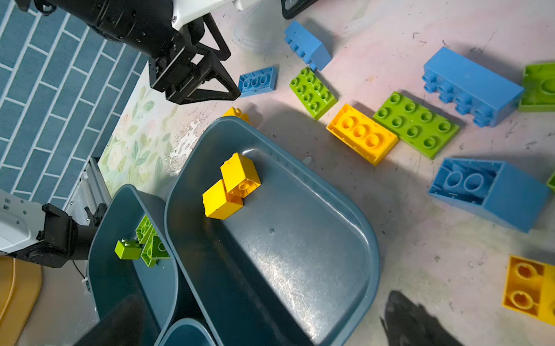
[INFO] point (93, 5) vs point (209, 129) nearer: point (93, 5)
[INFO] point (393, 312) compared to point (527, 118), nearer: point (393, 312)
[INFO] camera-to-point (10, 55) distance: 485 mm
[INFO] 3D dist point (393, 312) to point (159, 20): 257 mm
